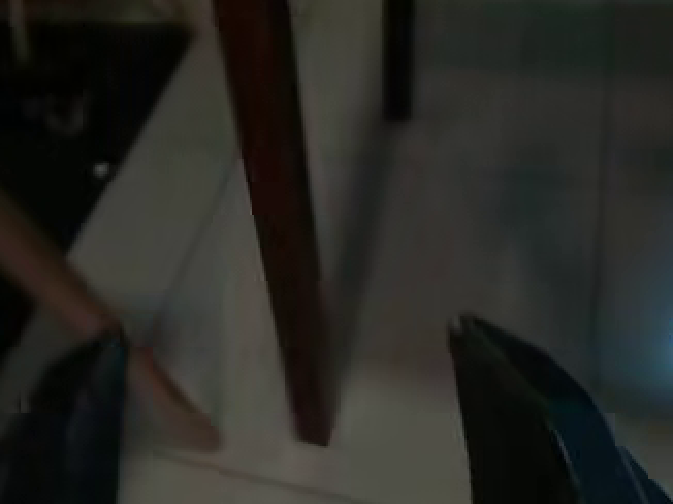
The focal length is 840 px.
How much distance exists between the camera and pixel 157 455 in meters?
0.96

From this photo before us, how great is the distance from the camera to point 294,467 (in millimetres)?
936

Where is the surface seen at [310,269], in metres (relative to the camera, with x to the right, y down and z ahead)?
(-0.024, 0.015, 0.742)

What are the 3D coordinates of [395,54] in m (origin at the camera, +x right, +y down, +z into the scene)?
(0.082, -0.288, 1.241)

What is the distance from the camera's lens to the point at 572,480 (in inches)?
3.08

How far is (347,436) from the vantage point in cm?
95.7

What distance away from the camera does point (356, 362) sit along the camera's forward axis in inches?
40.30

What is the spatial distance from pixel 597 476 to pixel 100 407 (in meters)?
0.05

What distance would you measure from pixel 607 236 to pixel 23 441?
111.0 centimetres

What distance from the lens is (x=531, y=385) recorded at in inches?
3.56

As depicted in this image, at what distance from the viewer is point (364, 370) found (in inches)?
40.00

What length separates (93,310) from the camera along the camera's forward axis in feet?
2.37

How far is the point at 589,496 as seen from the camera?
77 mm

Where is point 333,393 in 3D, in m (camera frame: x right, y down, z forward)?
(-0.006, 0.153, 0.921)
